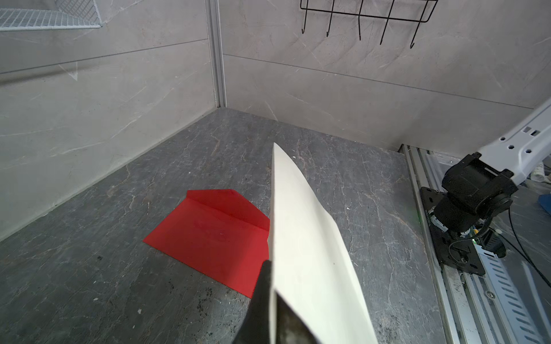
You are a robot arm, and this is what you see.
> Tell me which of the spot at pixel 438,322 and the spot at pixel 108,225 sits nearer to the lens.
the spot at pixel 438,322
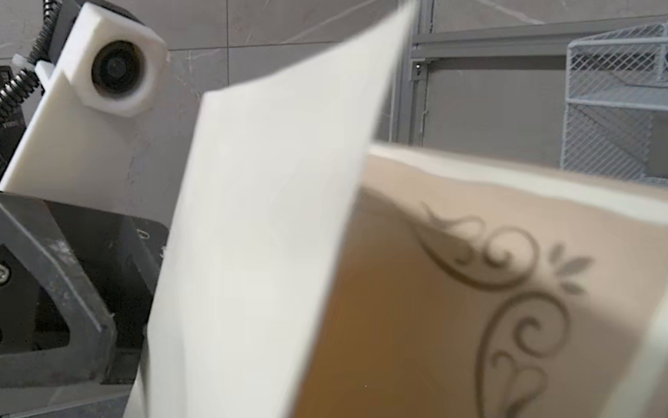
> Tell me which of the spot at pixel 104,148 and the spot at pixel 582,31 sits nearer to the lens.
the spot at pixel 104,148
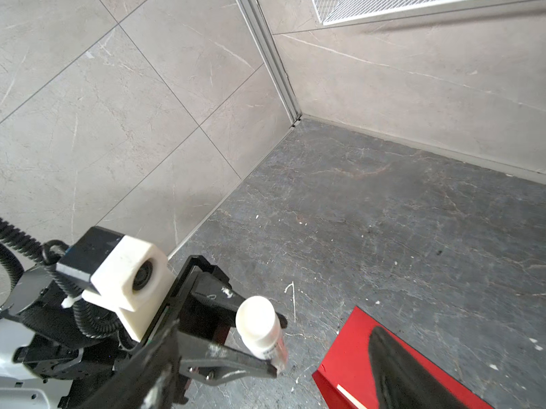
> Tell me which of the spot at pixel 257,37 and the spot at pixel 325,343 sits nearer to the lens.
the spot at pixel 325,343
